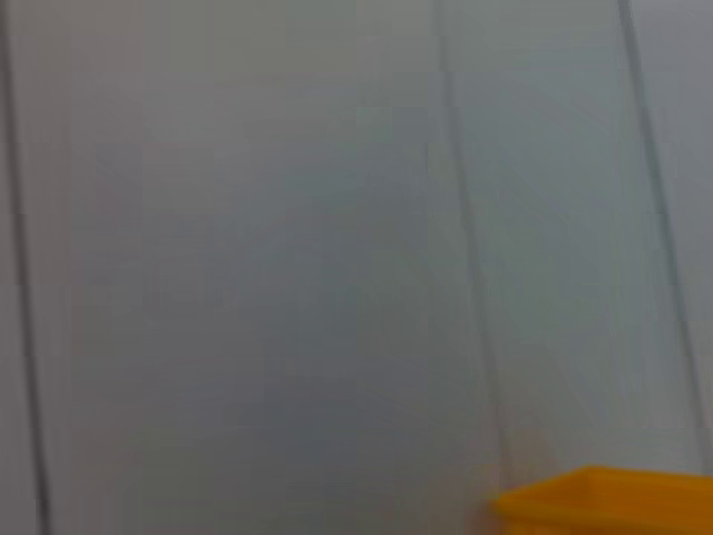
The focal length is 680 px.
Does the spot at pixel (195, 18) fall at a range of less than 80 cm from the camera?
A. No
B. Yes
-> B. Yes
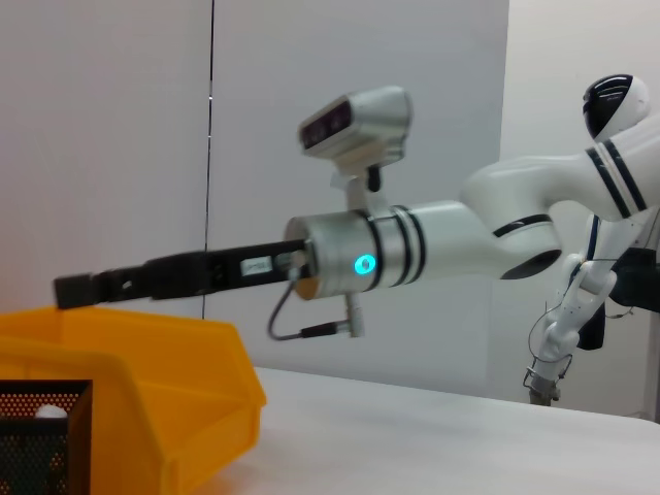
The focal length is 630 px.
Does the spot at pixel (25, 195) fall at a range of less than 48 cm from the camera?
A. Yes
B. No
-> B. No
